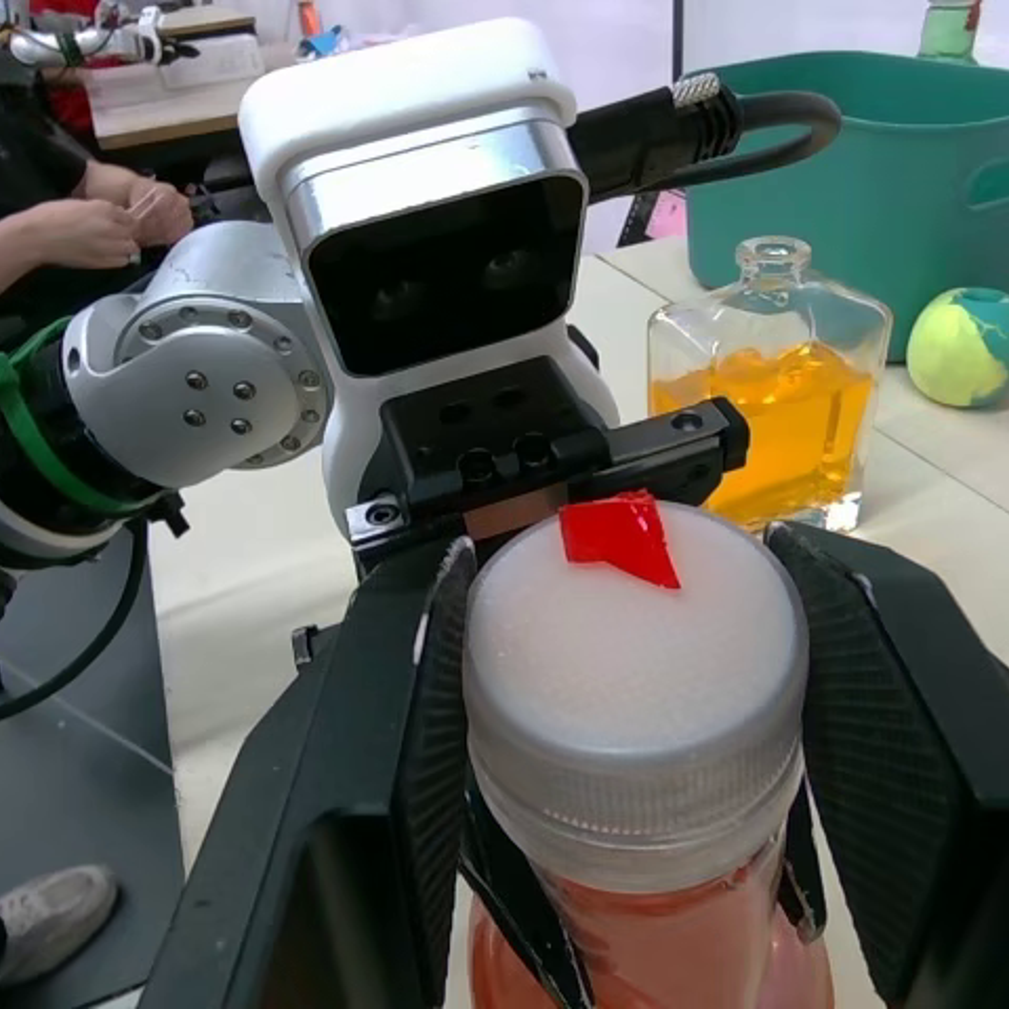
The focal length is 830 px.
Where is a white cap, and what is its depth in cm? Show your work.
Position in the image: (633, 705)
Edges: (465, 698), (801, 698)
Size in pixels = 801 - 465 = 336 px
Real size: about 3.4 cm
Distance from the camera = focal length * real size / size in pixels = 830 * 3.4 / 336 = 8.4 cm
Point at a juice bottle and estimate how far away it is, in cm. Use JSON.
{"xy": [791, 345], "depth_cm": 34.2}
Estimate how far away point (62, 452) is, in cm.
22.5
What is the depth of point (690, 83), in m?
0.134
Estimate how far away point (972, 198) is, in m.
0.472
